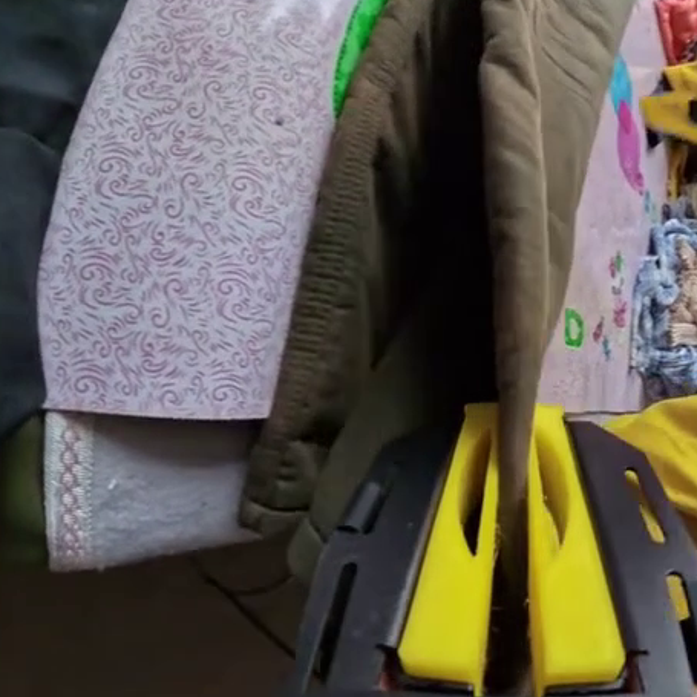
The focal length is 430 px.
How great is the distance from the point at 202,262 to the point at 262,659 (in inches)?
39.96

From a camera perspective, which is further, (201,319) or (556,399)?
(556,399)

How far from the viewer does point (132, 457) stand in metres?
0.167

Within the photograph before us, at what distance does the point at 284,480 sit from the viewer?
0.191 metres

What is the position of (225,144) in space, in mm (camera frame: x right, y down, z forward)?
(-53, -81, 169)

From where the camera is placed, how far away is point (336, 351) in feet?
0.639

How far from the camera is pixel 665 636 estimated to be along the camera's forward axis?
0.146 feet

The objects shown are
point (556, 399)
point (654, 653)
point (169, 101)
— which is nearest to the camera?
point (654, 653)

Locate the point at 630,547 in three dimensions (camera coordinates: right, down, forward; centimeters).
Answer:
(5.1, 3.7, 6.2)

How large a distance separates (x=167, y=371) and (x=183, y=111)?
0.326ft

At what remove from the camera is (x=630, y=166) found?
0.560 meters

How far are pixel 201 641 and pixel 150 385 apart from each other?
89.0 centimetres

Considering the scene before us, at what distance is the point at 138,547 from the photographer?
6.70 inches

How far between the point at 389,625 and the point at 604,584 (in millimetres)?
39

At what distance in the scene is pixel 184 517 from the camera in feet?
0.598

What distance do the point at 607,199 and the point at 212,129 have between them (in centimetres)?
52.9

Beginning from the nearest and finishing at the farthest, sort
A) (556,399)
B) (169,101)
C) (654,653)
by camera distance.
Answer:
(654,653) → (169,101) → (556,399)

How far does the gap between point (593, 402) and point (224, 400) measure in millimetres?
496

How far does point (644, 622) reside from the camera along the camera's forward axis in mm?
48

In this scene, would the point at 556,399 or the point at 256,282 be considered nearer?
the point at 256,282

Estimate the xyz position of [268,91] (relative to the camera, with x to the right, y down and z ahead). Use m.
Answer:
(-0.041, -0.110, 0.175)

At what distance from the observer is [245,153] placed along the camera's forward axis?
0.568 ft
